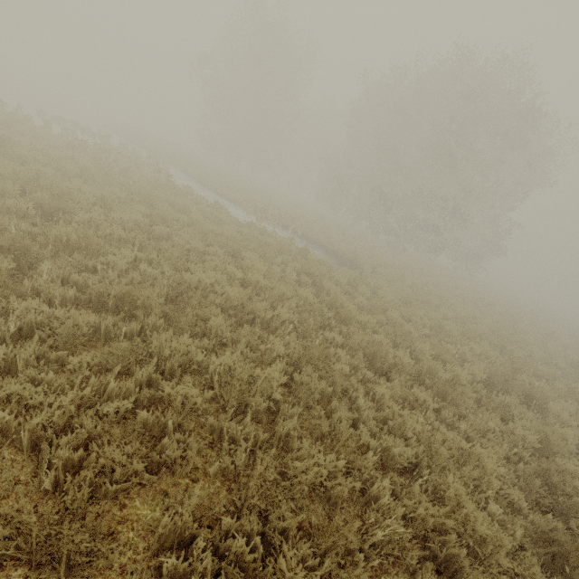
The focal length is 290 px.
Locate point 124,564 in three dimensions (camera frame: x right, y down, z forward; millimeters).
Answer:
(-1342, 2232, 2354)

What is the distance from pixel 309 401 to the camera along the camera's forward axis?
4.62 meters

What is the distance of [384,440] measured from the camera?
432cm

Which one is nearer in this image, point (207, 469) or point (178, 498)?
point (178, 498)

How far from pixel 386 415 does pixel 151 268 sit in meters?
5.46

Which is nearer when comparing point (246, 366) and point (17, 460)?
point (17, 460)

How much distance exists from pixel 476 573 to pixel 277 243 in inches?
399

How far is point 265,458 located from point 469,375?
597 centimetres

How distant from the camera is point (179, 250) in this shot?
7309 mm

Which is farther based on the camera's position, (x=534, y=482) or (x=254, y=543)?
(x=534, y=482)

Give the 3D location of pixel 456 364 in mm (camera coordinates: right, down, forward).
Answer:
(4680, 2093, 8117)

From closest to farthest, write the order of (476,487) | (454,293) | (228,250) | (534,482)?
(476,487), (534,482), (228,250), (454,293)

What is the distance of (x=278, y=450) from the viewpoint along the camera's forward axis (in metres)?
3.86

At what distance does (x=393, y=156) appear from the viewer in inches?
1067

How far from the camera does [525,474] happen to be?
5098 mm

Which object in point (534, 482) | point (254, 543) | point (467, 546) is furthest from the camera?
point (534, 482)

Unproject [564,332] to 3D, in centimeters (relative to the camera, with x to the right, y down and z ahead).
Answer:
(2209, 345, 2322)

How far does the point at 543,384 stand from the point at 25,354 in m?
13.0

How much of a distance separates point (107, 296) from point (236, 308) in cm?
236

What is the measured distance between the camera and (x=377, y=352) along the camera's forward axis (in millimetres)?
6480
